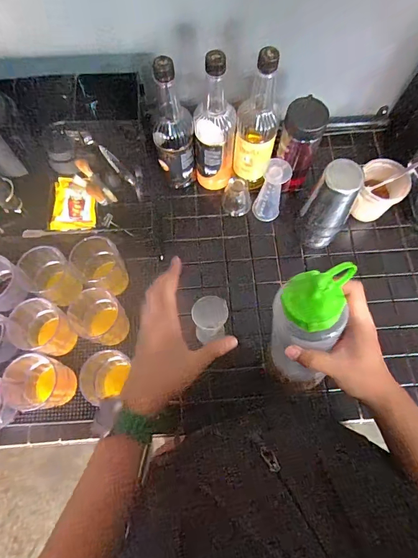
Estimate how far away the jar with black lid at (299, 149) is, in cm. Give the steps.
Edges: (319, 100), (283, 190)
True size ~ 18.4 cm
Size in the image = sqrt((319 - 283)**2 + (190 - 100)**2) = 97 px
Focal length ~ 360 px
Distance = focal length * true size / size in the image = 360 * 18.4 / 97 = 68.3 cm
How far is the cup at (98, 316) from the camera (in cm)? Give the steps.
Edges: (67, 317), (127, 317)
True size ~ 10.1 cm
Size in the image = 127 - 67 = 60 px
Distance = focal length * true size / size in the image = 360 * 10.1 / 60 = 60.6 cm
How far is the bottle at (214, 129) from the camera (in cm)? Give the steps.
Edges: (215, 49), (215, 191)
True size ~ 25.0 cm
Size in the image = 191 - 49 = 142 px
Distance = focal length * true size / size in the image = 360 * 25.0 / 142 = 63.4 cm
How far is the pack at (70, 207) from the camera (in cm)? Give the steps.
Edges: (67, 177), (67, 231)
True size ~ 9.5 cm
Size in the image = 231 - 177 = 54 px
Distance = focal length * true size / size in the image = 360 * 9.5 / 54 = 63.3 cm
